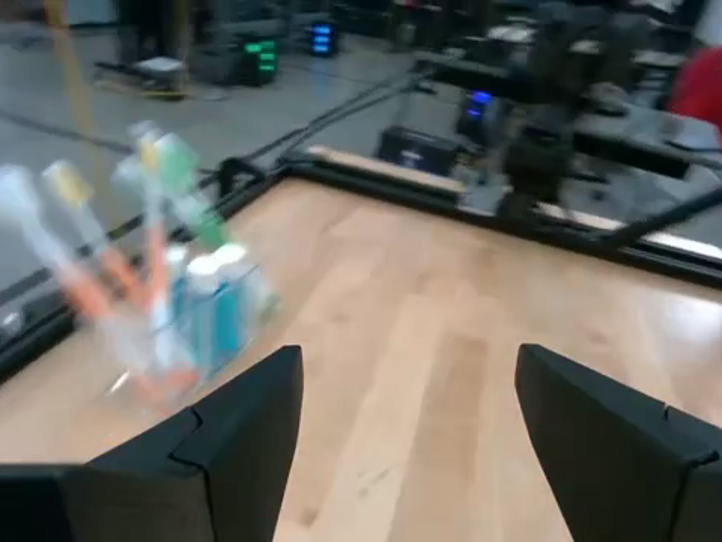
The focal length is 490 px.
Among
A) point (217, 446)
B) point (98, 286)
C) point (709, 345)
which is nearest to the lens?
point (217, 446)

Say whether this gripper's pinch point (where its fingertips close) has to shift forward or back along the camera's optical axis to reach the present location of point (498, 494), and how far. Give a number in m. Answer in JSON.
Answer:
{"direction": "forward", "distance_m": 0.231}

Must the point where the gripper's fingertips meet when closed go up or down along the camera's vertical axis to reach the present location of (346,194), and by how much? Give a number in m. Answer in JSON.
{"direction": "up", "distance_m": 0.137}

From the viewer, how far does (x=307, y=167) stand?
0.780m

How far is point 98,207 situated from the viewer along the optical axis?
2.314 meters

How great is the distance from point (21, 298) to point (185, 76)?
111.87 inches

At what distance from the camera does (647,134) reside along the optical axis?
116.5 centimetres

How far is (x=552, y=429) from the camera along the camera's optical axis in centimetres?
8.9

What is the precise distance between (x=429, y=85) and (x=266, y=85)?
3.724 m

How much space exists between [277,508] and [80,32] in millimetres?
6248

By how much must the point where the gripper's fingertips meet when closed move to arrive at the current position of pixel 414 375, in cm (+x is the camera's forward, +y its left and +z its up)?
(32.4, -3.7, -7.3)

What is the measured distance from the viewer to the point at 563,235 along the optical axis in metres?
0.702

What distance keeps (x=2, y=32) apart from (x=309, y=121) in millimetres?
3134

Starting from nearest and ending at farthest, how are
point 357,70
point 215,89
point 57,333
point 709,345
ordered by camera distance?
1. point 57,333
2. point 709,345
3. point 215,89
4. point 357,70

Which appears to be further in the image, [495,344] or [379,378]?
[495,344]

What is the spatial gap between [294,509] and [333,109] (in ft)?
14.071

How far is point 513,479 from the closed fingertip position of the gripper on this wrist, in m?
0.296

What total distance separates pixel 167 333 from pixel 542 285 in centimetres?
44.7

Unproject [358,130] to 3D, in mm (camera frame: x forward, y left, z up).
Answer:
(3853, 15, 1108)

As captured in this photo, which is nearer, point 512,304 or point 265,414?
point 265,414

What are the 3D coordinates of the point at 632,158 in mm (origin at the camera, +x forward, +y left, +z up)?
(1113, -625, 257)

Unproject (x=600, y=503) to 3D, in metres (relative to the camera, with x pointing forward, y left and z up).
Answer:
(0.075, -0.037, -0.036)

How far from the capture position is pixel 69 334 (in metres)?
0.408

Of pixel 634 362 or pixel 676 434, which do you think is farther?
pixel 634 362

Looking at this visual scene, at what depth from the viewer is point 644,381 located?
0.474m

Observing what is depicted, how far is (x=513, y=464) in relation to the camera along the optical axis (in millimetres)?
364

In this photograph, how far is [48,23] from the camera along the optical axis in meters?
4.662
